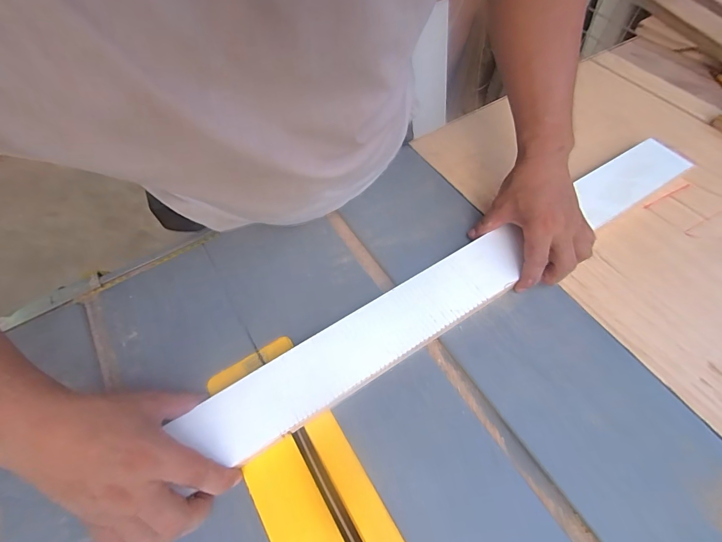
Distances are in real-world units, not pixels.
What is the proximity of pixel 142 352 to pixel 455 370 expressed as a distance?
33.0 cm

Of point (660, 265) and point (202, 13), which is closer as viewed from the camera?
point (202, 13)

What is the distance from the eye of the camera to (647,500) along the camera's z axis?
0.308 meters

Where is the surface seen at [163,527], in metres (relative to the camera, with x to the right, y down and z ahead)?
(-0.147, 0.191, 0.273)

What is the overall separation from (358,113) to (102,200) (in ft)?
5.159

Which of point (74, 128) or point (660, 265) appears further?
point (660, 265)

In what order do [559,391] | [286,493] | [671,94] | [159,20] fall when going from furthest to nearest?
[671,94]
[559,391]
[286,493]
[159,20]

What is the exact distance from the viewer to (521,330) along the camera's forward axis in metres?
0.393

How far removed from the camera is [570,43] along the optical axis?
1.213 ft

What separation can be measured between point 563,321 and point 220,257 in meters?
0.406

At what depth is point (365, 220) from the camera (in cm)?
48.2

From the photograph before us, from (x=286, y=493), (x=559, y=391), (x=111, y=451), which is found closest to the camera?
(x=111, y=451)

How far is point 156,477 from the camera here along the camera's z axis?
0.910ft

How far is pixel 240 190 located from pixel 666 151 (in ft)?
1.880

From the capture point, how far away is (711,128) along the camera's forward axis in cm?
57.1

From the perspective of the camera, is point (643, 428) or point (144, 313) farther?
point (144, 313)

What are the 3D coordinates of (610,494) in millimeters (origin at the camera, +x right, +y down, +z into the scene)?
(214, 191, 314)

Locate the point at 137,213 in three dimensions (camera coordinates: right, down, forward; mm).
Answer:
(-880, -226, 1442)

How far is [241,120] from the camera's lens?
24.6cm

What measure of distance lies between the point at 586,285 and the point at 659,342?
87 mm

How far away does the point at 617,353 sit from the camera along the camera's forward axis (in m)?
0.378

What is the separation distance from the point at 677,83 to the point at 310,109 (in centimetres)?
74.1

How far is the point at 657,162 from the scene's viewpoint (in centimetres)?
50.5
